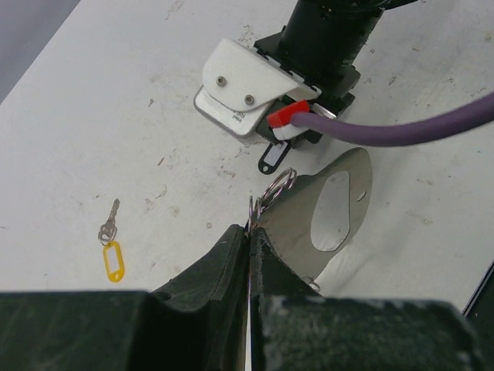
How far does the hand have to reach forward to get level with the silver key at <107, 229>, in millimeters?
144
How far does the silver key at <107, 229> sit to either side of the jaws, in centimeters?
18.1 left
